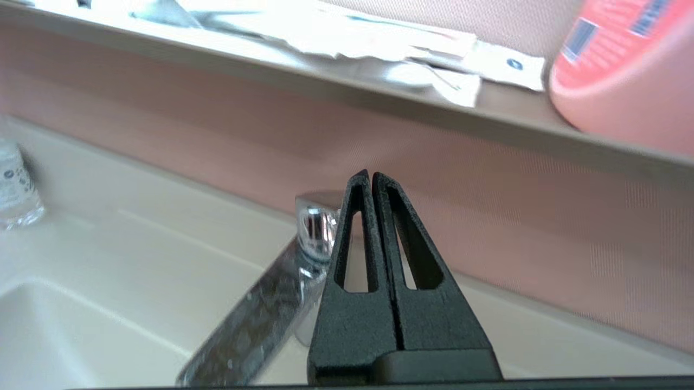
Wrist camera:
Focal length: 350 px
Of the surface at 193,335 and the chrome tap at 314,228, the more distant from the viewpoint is the surface at 193,335.
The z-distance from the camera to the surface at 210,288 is 14.8 inches.
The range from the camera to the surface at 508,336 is 11.7 inches.
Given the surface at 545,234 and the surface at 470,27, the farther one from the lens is the surface at 545,234.
